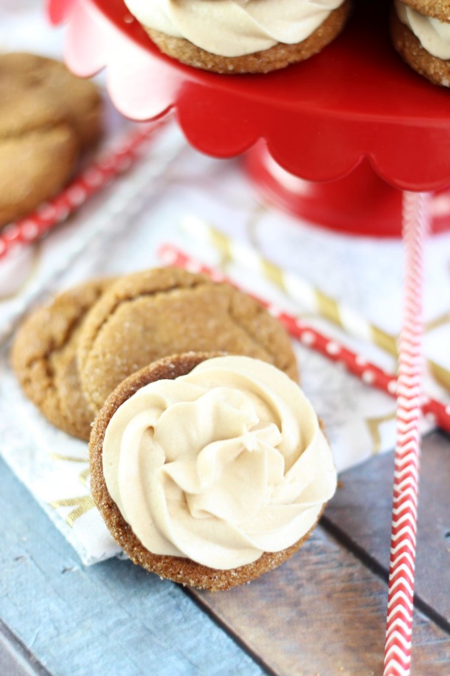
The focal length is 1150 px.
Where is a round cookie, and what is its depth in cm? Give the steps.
Position in the image: (125, 531)
Edges: (117, 387), (211, 589)
Size in pixels = sqrt((211 - 117)^2 + (589 - 387)^2) = 223 px
Actual size ≈ 6.0 cm
Depth = focal length * actual size / size in pixels = 1150 * 6.0 / 223 = 30.9 cm
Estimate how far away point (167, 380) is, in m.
0.314
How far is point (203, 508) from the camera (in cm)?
29.8
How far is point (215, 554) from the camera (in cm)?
29.9
